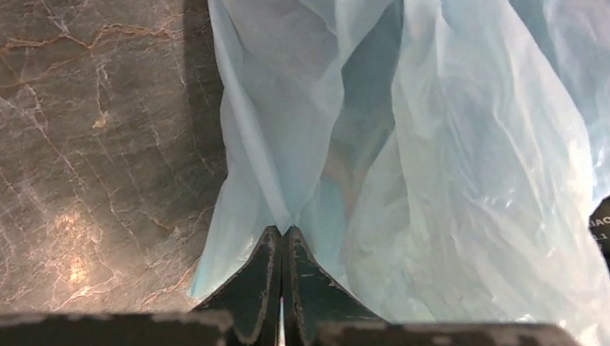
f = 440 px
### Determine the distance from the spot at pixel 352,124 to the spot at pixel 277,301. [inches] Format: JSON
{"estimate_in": 4.3}

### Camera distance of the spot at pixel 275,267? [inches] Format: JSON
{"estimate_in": 4.1}

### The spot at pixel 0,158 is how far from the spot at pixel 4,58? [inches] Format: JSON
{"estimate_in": 1.2}

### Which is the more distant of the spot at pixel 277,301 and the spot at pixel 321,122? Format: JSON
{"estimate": "spot at pixel 321,122"}

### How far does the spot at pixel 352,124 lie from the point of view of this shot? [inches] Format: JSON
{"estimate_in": 7.1}

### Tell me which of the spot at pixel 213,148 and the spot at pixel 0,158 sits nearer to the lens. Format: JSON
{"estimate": "spot at pixel 0,158"}

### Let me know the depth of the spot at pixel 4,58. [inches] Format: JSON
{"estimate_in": 5.0}

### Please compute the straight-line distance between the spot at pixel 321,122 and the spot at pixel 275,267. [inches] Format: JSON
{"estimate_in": 3.2}

